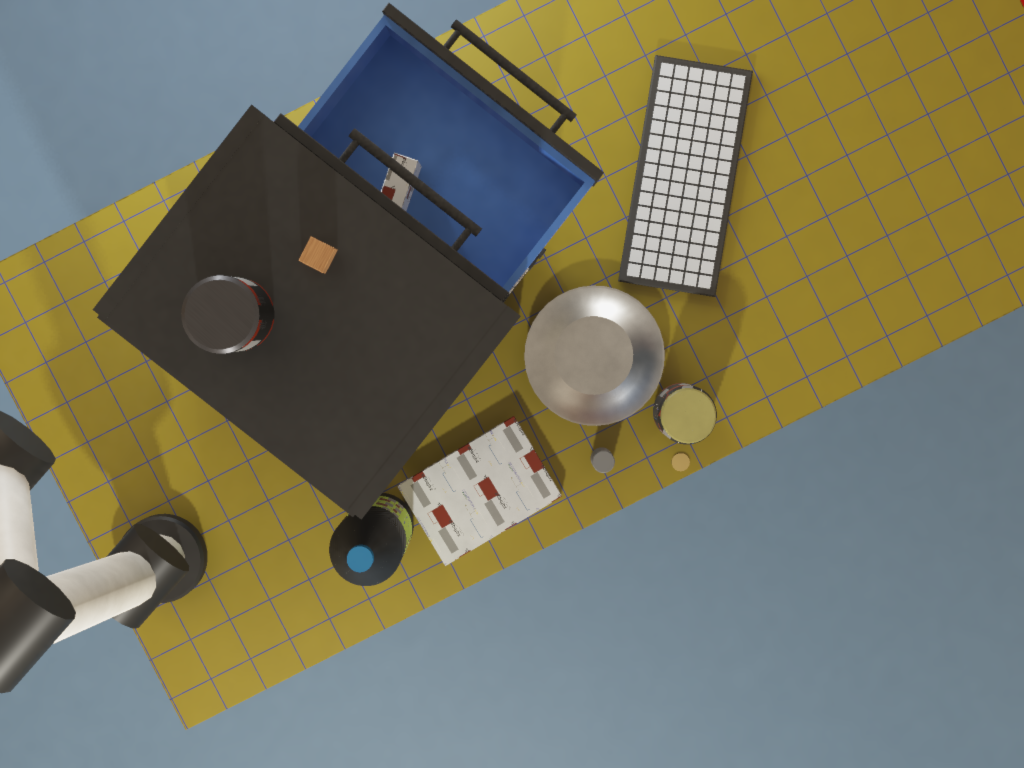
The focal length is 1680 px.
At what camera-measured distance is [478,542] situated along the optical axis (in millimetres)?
2221

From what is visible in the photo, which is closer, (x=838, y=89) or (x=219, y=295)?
(x=219, y=295)

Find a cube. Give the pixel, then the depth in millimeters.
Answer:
[318,255], 1668 millimeters

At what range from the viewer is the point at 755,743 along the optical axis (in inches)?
115.17

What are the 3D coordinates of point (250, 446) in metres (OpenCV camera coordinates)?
(-0.349, 0.083, 2.242)

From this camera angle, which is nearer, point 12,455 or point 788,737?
point 12,455

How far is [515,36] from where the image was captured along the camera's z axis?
87.37 inches

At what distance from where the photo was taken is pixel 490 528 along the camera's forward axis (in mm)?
2220

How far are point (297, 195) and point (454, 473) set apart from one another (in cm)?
62.5

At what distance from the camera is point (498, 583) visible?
9.560 feet

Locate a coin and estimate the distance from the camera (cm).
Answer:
(680,462), 224.1 cm

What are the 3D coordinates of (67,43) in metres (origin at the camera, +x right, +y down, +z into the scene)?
(-0.761, -0.583, 2.876)

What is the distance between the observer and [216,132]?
9.454ft

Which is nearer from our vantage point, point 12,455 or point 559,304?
point 12,455

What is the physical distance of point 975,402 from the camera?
2.900 metres

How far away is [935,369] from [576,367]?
926mm

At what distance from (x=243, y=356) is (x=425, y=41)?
0.400 meters

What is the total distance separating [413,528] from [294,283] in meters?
0.625

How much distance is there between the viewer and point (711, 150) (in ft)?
7.246
